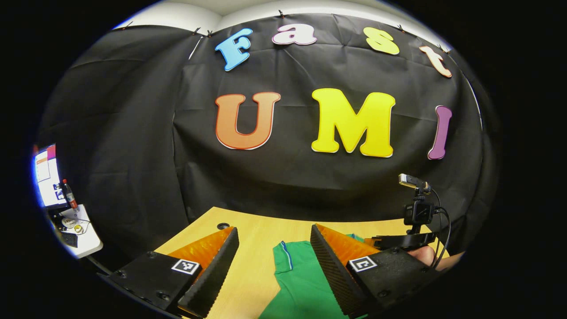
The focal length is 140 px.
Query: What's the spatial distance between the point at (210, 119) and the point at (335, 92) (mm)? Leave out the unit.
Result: 576
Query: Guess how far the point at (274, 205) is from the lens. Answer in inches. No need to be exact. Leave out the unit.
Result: 25
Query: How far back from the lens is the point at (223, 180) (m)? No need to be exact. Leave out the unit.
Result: 0.67
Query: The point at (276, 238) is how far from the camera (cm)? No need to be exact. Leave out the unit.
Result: 47
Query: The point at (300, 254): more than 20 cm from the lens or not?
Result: yep
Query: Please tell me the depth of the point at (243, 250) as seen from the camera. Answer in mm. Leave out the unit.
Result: 380
